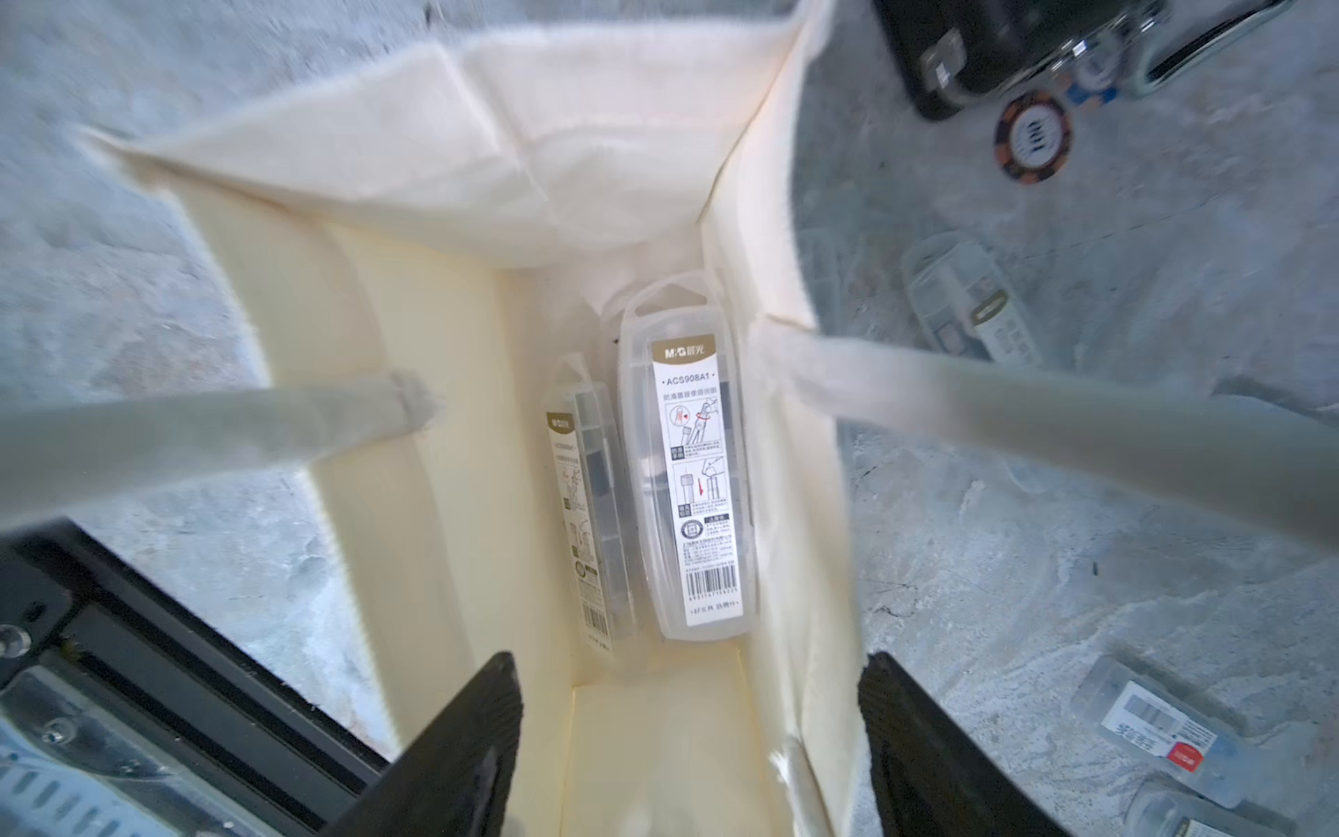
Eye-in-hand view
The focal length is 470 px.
In distance from the camera, the canvas bag at pixel (x=639, y=126) compared with the white label at pixel (x=690, y=396) is closer.
Which way the poker chip at pixel (x=1034, y=134) moves to reach the white label at pixel (x=690, y=396), left or right in the image: left.
Left/right direction to push the canvas bag at pixel (x=639, y=126) to the poker chip at pixel (x=1034, y=134): right.
the poker chip at pixel (x=1034, y=134) is the destination; in depth from the camera, the canvas bag at pixel (x=639, y=126) goes farther
the on-screen vertical direction for getting the canvas bag at pixel (x=639, y=126) to the white label at pixel (x=690, y=396) is down
The white label at pixel (x=690, y=396) is the target; the vertical direction the poker chip at pixel (x=1034, y=134) needs to travel in the image is down.
